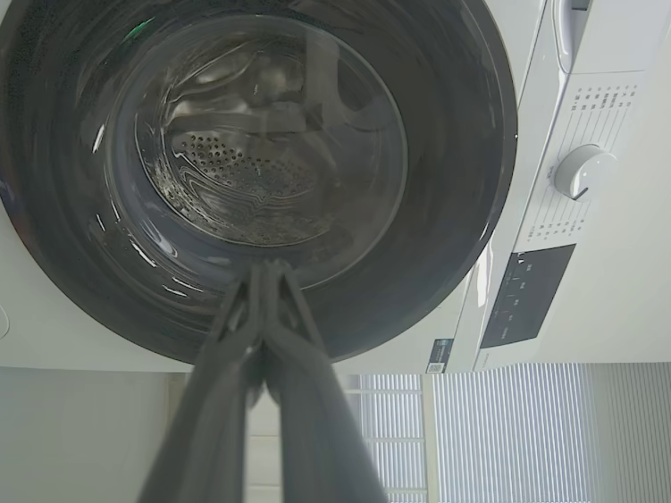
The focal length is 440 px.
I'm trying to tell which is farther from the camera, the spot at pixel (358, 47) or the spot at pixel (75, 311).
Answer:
The spot at pixel (75, 311)
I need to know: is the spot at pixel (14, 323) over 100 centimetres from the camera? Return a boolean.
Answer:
False
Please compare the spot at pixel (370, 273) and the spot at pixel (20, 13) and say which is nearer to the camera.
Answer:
The spot at pixel (20, 13)
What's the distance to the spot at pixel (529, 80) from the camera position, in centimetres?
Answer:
42.8 centimetres
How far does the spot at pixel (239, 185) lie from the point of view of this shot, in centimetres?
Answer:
49.2 centimetres
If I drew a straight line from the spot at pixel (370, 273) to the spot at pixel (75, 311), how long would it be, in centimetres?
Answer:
37.9 centimetres
